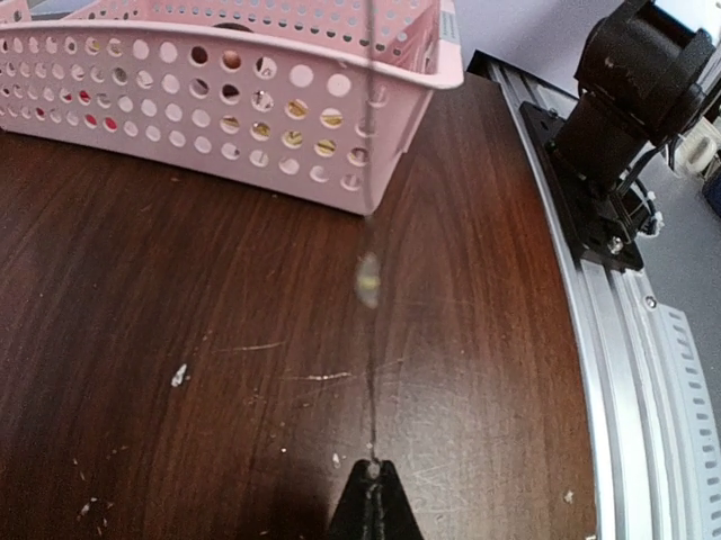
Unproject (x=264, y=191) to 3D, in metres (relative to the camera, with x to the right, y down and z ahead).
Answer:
(-0.054, -0.046, 0.184)

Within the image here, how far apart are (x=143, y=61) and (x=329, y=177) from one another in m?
0.101

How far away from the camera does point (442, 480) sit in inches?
4.96

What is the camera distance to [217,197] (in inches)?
6.90

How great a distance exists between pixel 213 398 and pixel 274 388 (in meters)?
0.023

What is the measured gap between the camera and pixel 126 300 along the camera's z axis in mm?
133

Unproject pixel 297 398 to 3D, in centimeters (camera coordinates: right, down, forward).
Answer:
(-2.6, 4.3, 13.2)

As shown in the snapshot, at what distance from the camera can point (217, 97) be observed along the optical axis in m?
0.137

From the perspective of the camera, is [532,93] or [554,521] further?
[532,93]

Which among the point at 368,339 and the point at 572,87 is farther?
the point at 572,87

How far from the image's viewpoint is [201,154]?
16.6 centimetres

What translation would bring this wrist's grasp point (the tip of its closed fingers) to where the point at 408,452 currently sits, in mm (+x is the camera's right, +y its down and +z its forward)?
(13, 10, 37)

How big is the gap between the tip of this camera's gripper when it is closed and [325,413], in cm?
4.2

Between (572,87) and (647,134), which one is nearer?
(647,134)

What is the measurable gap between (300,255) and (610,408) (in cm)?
17.2

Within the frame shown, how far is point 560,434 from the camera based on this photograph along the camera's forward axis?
0.147 m

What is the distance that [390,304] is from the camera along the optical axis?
0.542ft

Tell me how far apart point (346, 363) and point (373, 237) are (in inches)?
2.66

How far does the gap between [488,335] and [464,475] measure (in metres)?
0.065

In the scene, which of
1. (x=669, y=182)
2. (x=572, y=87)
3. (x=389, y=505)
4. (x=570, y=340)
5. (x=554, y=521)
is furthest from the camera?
(x=572, y=87)

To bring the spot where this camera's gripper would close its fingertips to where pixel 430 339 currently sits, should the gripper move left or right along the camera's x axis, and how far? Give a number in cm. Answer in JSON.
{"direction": "right", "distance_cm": 2.5}

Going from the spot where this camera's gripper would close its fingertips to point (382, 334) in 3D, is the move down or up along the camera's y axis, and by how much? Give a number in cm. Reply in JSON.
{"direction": "up", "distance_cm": 3.1}

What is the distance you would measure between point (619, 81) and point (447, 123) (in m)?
0.133

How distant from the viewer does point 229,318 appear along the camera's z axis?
142mm

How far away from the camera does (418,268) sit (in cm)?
18.1

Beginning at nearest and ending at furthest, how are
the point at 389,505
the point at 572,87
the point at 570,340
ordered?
the point at 389,505 < the point at 570,340 < the point at 572,87

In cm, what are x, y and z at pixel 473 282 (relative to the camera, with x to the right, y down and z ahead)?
(5.1, 0.1, 18.4)
